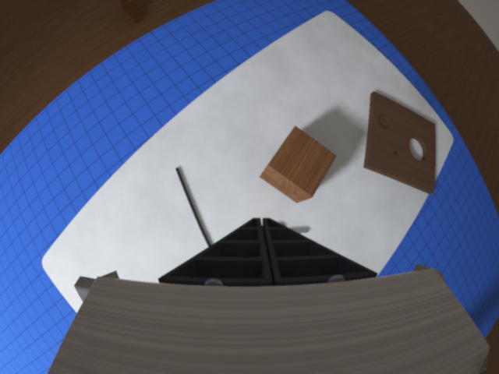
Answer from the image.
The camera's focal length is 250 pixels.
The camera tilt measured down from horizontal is 79°.
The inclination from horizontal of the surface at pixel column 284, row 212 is 0°.
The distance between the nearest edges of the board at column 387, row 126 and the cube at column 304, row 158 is 7.5 centimeters.
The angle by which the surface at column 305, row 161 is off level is 0°.
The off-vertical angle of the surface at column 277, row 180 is 0°.
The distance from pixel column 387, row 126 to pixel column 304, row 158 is 19.3 centimeters.
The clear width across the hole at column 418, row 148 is 4.4 centimeters.
